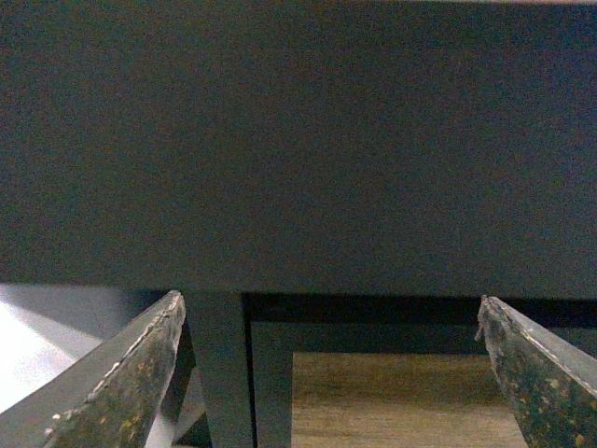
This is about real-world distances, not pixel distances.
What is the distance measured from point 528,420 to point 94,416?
89 mm

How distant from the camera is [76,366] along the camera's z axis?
0.070 metres

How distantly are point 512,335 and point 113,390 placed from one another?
86 millimetres

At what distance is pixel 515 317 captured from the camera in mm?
88

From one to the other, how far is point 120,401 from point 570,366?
0.087 meters

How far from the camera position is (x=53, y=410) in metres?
0.060

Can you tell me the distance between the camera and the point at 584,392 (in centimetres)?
6.8

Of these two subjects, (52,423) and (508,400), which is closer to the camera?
(52,423)

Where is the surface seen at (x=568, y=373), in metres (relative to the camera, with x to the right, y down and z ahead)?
(0.052, 0.028, 0.071)

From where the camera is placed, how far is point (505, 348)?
8.9 cm

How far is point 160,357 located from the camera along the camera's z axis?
3.38 inches

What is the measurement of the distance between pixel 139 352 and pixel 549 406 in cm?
8.5

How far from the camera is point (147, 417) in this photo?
83mm

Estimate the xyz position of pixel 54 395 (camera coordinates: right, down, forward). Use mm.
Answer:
(-42, 29, 63)

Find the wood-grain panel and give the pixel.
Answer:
[401, 401]

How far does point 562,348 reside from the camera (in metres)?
0.076
